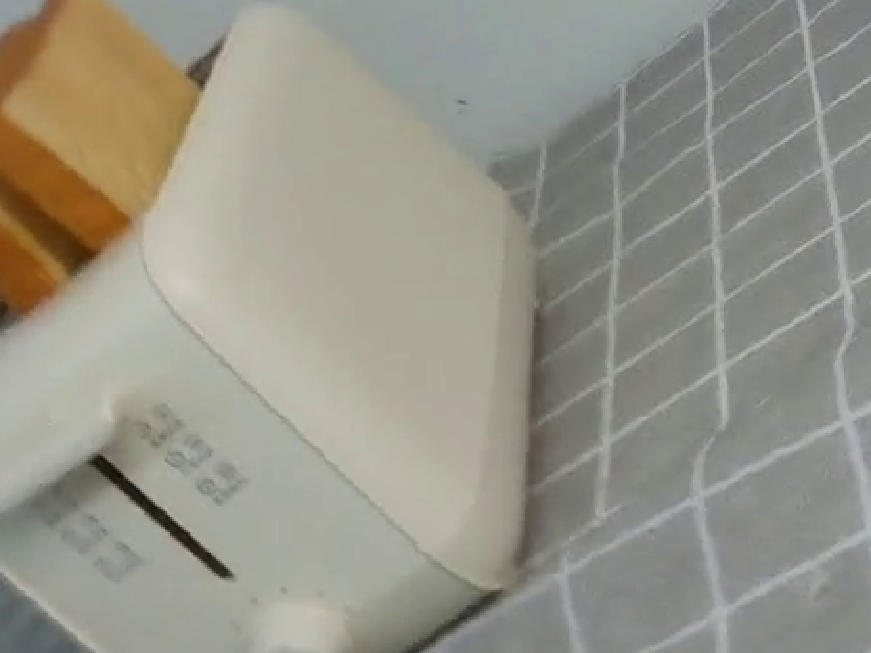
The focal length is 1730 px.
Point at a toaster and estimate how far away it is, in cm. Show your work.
Position in the image: (217, 449)
Edges: (105, 251), (488, 593)
Size in pixels = √((488 − 105)² + (593 − 251)²) = 513 px
Physical size ≈ 15.6 cm
Distance from the camera = focal length × physical size / size in pixels = 1730 × 15.6 / 513 = 52.6 cm
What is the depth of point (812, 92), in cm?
66.2
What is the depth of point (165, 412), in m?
0.494
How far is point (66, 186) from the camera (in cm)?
51.8
